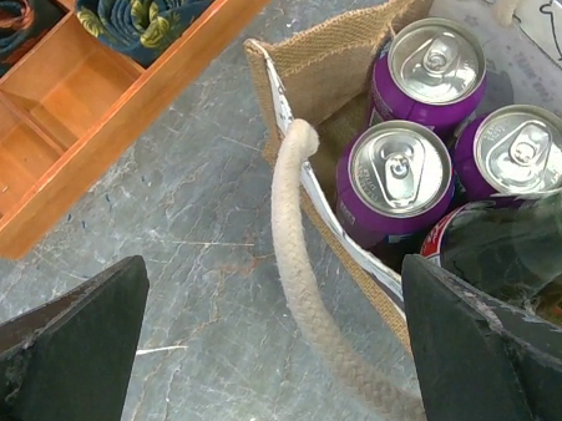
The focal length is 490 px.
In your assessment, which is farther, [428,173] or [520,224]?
[428,173]

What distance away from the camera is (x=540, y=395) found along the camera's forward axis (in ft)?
0.23

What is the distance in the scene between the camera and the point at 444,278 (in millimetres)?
122

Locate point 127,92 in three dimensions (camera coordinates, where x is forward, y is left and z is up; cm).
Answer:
(35.2, 11.2, 8.6)

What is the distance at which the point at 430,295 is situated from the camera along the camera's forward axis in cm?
12.0

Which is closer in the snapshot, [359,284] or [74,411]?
[74,411]

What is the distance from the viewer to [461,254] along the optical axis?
8.12 inches

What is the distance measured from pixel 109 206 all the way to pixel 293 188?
261mm

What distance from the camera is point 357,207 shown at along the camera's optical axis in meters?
0.26

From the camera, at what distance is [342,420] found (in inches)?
13.32

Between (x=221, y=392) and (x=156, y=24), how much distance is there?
26.3 centimetres

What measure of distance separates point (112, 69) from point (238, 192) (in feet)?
0.51

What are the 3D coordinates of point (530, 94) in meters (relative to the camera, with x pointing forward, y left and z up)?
(0.286, -0.148, 0.069)

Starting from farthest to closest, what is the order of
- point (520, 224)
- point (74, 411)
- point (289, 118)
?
point (289, 118) > point (520, 224) > point (74, 411)

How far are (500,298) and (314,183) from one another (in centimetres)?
9.5

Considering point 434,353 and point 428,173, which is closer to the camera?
point 434,353

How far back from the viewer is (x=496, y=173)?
25.3 centimetres

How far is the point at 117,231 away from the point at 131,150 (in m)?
0.07

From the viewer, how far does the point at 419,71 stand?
269 mm

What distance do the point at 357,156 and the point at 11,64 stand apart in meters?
0.28

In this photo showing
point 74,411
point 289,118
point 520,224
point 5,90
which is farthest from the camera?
point 5,90

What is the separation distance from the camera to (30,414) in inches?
3.13

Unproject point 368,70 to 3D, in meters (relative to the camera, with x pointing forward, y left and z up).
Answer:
(0.293, -0.053, 0.085)
